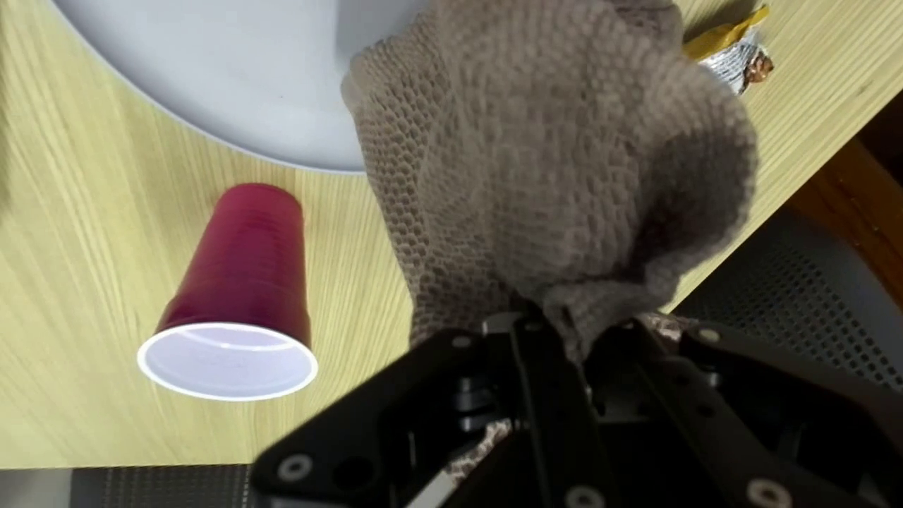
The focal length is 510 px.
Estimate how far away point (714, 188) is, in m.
0.126
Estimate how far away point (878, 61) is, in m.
0.314
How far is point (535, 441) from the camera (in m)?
0.081
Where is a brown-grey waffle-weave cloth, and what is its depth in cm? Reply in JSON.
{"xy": [537, 155], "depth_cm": 13.1}
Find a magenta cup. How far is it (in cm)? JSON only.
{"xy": [246, 274], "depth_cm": 28.7}
